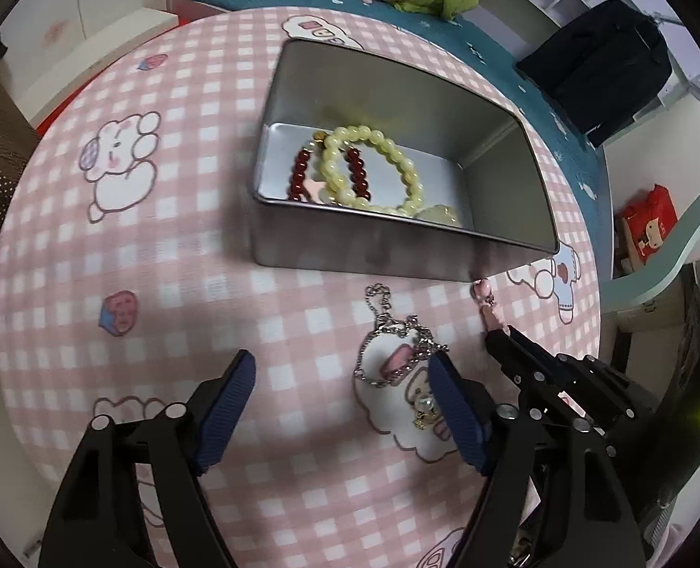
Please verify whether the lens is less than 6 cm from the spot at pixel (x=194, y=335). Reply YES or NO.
NO
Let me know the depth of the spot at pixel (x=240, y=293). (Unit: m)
~0.132 m
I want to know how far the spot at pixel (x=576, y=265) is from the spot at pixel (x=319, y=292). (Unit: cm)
~27.1 cm
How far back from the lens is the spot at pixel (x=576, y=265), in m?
~0.231 m
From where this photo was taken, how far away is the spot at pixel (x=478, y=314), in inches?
~6.8 in
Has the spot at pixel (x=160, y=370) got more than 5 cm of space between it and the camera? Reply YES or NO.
YES
